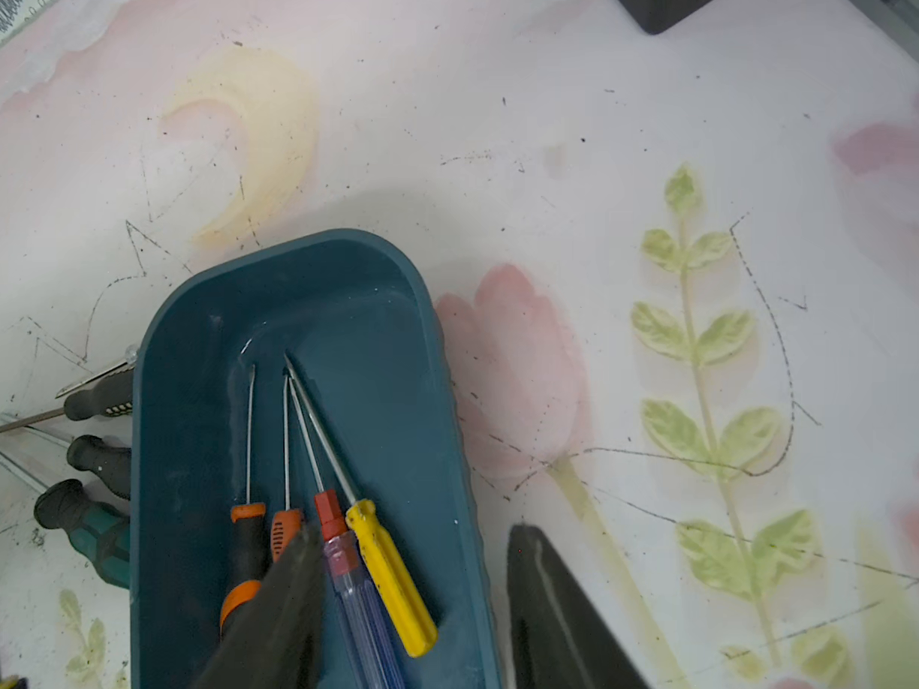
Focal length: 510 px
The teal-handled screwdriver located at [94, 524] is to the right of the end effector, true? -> No.
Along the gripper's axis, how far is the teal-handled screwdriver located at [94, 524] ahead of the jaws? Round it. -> The teal-handled screwdriver located at [94, 524] is 14cm ahead.
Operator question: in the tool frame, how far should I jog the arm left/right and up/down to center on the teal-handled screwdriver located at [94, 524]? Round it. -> It's 19cm to the left and 17cm down in the gripper's frame.
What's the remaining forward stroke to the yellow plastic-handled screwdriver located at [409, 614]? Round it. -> 8cm or so.
